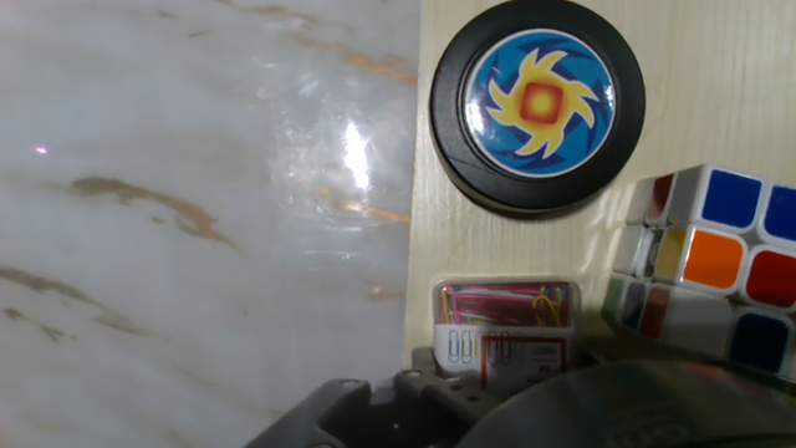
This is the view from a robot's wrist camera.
> Planning a pinch grasp on the cube at (717, 194): how wide is it?
Approximately 17 mm
> Quick check: how far is the cube at (717, 194) from the puck at (537, 105)?
Approximately 61 mm
> Where along the depth axis is the puck at (537, 105), counting from the camera?
Approximately 189 mm
